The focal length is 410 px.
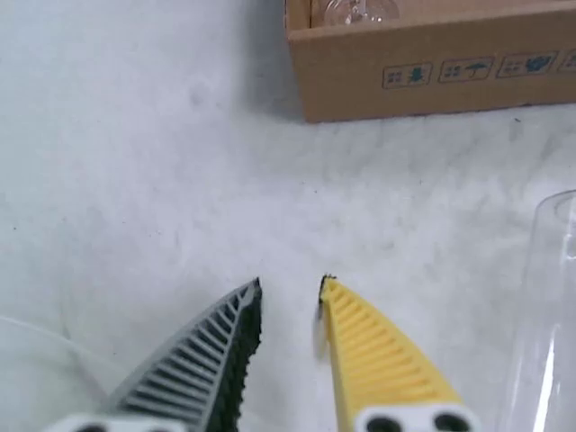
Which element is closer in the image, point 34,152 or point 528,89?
point 528,89

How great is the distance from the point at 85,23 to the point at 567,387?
1.035 feet

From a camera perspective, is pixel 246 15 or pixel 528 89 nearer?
pixel 528 89

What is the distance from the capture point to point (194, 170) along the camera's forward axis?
0.199m

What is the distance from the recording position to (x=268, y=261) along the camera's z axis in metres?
0.174

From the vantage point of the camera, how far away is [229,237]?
182 millimetres

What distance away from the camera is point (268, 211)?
0.182 metres

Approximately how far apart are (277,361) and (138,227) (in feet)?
0.301

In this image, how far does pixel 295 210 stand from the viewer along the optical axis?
0.180 metres

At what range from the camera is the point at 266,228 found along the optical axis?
0.179m

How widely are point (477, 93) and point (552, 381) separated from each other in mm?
112

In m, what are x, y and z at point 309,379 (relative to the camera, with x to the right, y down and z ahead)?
(0.008, 0.060, 0.154)

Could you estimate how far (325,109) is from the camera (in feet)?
0.601

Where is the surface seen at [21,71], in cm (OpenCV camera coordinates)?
(-16.8, -9.3, 25.5)

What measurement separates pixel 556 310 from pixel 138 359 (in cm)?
16.3

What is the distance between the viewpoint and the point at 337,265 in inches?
6.57

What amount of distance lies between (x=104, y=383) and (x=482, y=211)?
0.170 meters

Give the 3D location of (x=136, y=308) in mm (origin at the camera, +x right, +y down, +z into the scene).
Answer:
(-67, 39, 179)

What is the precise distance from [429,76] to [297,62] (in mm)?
52

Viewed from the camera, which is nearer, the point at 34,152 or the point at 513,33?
the point at 513,33

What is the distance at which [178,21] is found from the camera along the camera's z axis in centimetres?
24.4
